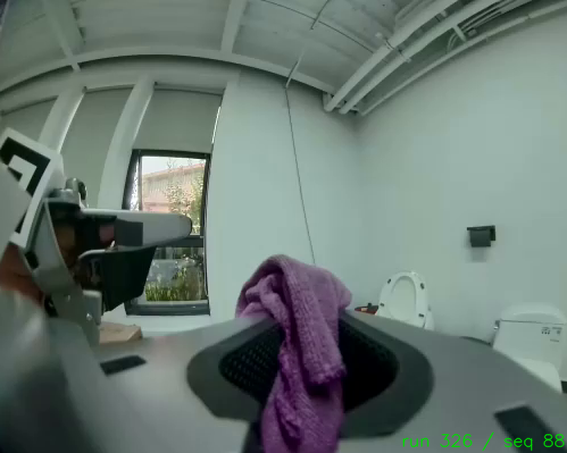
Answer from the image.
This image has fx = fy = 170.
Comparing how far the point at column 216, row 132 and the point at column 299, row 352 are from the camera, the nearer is the point at column 299, row 352.
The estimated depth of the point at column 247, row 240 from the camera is four feet.
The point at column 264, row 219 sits four feet from the camera.
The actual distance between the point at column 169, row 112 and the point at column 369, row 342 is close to seven feet.
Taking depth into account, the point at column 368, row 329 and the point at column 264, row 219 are four feet apart.
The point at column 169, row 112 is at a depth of four feet.
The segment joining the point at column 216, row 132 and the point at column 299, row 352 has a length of five feet.
